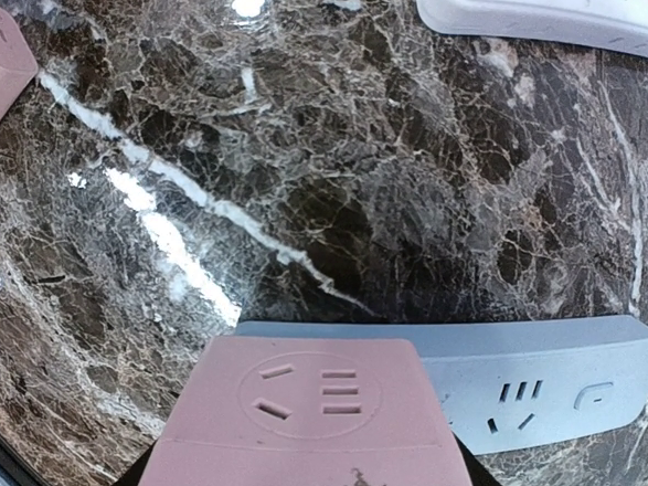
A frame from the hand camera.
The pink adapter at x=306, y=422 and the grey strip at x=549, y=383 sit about 0.088 m from each other.
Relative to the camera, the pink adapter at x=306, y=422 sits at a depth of 0.069 m.
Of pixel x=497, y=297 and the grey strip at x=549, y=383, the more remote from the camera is pixel x=497, y=297.
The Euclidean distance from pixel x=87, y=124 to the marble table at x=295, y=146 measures 0.077 m.
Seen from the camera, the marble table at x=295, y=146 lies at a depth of 0.115 m.
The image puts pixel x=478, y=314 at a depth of 0.130 m.
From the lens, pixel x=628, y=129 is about 0.110 m away.
